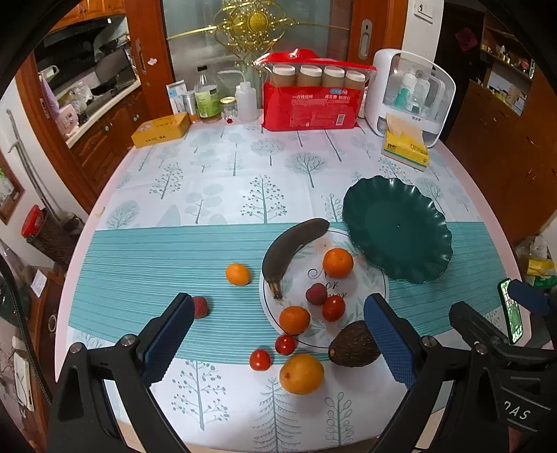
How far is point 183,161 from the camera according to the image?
19.15 inches

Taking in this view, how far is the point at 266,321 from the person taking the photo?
282 mm

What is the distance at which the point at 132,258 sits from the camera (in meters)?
0.333

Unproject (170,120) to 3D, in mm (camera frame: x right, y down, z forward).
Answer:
(-342, -369, 547)

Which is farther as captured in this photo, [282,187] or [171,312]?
[282,187]

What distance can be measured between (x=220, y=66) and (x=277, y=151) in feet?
1.359

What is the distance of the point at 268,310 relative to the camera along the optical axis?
290mm

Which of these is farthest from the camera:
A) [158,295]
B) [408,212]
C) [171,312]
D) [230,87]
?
[230,87]

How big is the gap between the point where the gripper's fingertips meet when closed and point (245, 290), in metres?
0.188

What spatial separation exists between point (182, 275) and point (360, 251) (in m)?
0.297

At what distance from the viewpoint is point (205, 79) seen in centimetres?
49.0

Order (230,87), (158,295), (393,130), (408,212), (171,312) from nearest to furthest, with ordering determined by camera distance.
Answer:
(171,312) → (158,295) → (408,212) → (393,130) → (230,87)

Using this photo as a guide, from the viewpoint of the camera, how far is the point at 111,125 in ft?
3.593

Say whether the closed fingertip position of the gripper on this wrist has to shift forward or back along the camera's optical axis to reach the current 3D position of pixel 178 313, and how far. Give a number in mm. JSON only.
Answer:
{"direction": "back", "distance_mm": 39}

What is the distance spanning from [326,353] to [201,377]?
0.176 m

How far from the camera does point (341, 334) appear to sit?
0.236 metres

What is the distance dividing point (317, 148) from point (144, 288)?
0.494 m

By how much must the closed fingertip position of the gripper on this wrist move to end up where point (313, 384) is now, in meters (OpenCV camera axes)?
(0.042, 0.134, 0.068)

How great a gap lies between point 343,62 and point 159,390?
30.67 inches

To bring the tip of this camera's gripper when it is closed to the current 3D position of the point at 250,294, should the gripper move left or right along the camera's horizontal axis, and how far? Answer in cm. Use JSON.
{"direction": "left", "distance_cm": 3.8}

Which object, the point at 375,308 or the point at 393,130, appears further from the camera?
the point at 393,130

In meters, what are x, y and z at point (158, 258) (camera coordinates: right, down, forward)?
(-0.209, 0.038, 0.334)

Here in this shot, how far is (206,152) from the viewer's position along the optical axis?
50.2cm

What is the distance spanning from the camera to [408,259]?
1.072 feet

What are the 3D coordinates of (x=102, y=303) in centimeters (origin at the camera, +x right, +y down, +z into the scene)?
(-31.8, 12.3, 27.8)

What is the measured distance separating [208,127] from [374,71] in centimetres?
53.1

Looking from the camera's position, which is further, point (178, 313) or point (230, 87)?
point (230, 87)
